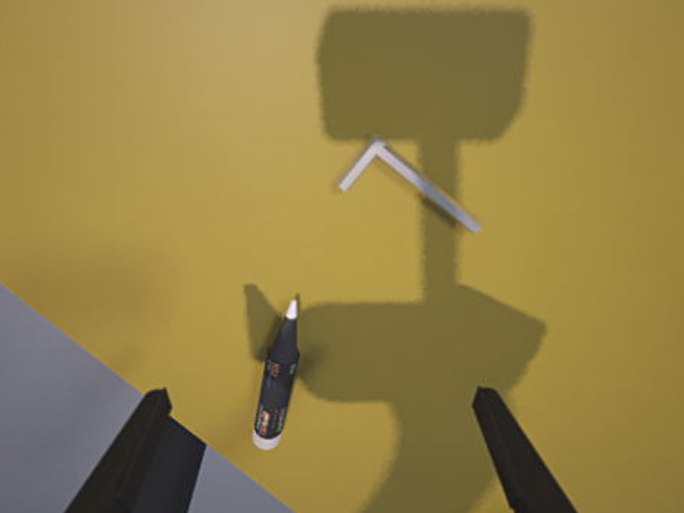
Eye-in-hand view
Input: How far away does the marker at 277,382 sit from the point where this was shot?
a. 439 millimetres b. 49 millimetres c. 102 millimetres d. 212 millimetres
Output: d
Input: distance camera the hex key at 409,177
a. 99 millimetres b. 167 millimetres
Output: b
Input: Pixel 271,465: how much farther than pixel 224,349?
a. 62 millimetres b. 39 millimetres
Output: a
Input: Along the viewing direction, how far away is pixel 302,324?
a. 131 millimetres b. 81 millimetres c. 215 millimetres d. 49 millimetres
Output: c
Input: In terms of depth, which comes first from the camera: pixel 205,329 or pixel 9,127?
a. pixel 205,329 b. pixel 9,127
Output: b
Input: the camera and pixel 628,143 more than 400 millimetres apart?
a. No b. Yes
Output: a
